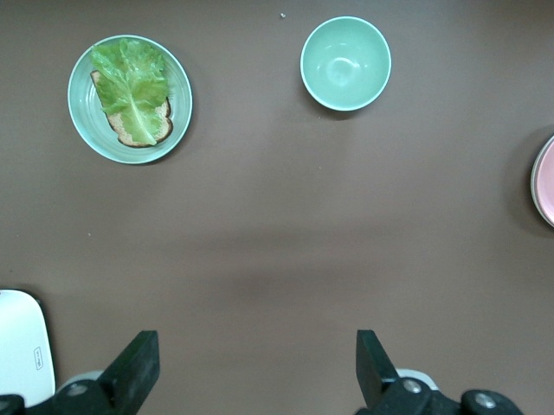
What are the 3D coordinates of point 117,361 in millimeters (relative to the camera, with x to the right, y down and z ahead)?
(-59, 55, 121)

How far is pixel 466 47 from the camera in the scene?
1.764 feet

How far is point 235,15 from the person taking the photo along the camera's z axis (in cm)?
53.6

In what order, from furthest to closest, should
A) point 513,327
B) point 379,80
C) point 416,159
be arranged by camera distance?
point 513,327 → point 416,159 → point 379,80

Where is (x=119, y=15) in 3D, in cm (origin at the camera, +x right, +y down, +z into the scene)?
(-26.0, -31.6, 53.8)

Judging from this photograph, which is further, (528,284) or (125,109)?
(528,284)

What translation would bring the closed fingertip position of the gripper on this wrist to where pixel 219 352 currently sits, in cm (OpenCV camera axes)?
(-10.0, 19.6, 44.7)

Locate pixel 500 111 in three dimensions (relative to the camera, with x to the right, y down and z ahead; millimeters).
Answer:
(366, -165, 550)

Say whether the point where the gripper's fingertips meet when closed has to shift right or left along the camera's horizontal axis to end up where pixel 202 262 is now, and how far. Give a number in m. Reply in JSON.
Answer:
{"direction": "left", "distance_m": 0.126}

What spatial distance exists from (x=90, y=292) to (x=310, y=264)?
15.66 inches

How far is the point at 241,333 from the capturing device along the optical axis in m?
0.60

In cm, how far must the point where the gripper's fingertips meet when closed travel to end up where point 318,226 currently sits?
42.3

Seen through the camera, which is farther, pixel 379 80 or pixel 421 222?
pixel 421 222

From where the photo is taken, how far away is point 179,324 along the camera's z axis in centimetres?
60.5

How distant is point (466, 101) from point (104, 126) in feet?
1.96

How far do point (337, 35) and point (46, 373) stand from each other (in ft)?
2.47

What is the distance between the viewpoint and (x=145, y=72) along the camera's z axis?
51.5 centimetres

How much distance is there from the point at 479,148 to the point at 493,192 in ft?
0.26

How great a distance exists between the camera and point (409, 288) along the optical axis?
1.942ft

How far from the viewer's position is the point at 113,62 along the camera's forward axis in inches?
20.30

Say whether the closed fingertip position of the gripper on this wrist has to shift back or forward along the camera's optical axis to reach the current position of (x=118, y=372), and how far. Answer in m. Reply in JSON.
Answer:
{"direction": "back", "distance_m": 0.049}

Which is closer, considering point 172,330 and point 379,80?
point 379,80

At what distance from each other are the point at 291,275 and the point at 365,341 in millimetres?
458

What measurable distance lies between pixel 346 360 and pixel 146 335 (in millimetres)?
547

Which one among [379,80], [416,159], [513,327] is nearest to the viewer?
[379,80]

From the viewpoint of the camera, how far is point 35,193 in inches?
22.69

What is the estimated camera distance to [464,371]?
611mm
